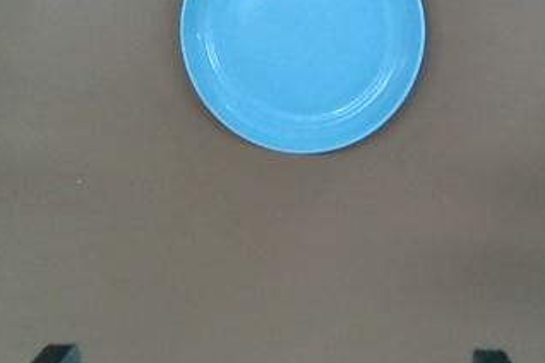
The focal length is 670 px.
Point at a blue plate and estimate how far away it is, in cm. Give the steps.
Pixel: (300, 14)
Opposite edges: (180, 30), (424, 30)
Apparent size = 424 - 180 = 244 px
Physical size ≈ 20.0 cm
Distance from the camera = focal length × physical size / apparent size = 670 × 20.0 / 244 = 54.9 cm
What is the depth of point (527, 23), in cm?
55.5
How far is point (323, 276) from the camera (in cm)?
60.2
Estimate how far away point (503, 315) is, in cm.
60.2
